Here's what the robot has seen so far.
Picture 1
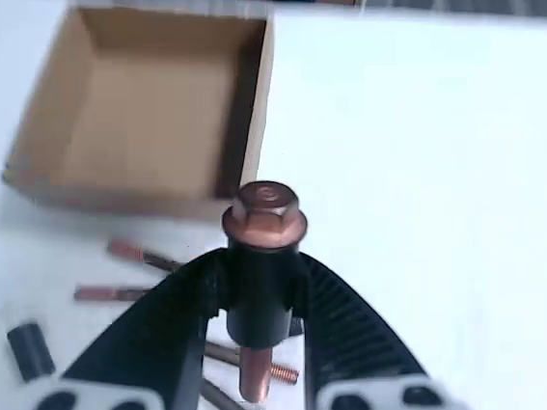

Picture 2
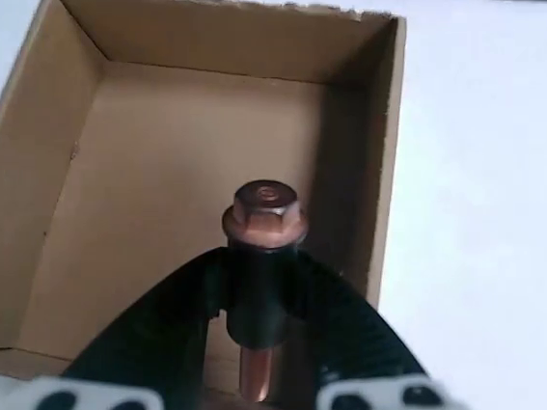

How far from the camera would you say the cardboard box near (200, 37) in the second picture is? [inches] 7.8
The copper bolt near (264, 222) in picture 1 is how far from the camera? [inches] 4.5
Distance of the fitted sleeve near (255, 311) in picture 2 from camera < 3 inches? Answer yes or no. No
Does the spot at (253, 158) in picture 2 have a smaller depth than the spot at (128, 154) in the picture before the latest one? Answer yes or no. Yes
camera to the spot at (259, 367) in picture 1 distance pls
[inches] 5.6
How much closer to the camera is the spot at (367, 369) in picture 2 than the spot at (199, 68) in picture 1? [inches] 10.5
